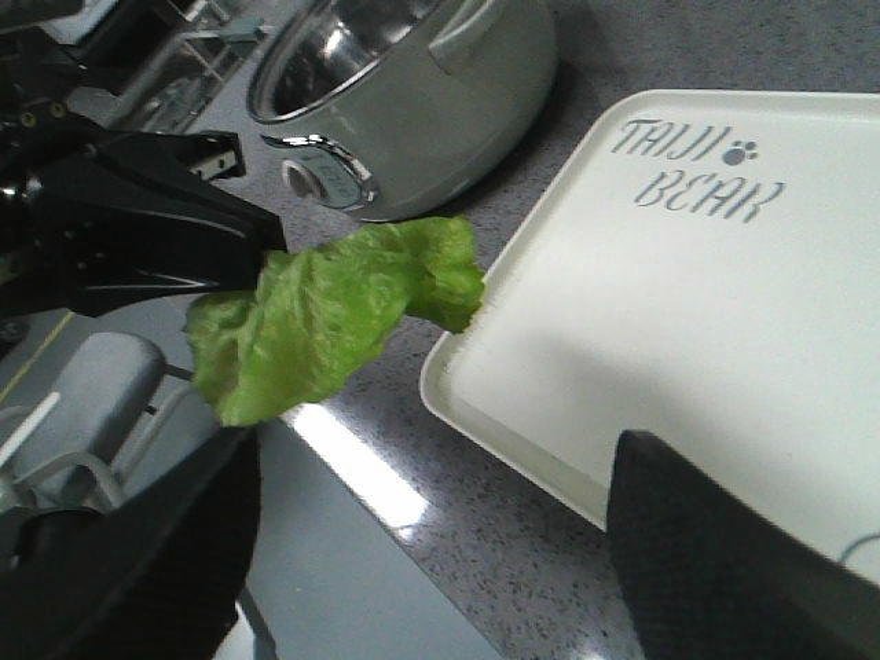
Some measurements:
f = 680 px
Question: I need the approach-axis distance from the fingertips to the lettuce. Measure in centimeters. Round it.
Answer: 8cm from the fingertips.

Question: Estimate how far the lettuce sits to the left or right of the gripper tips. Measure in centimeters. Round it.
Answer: Estimate: 5cm left.

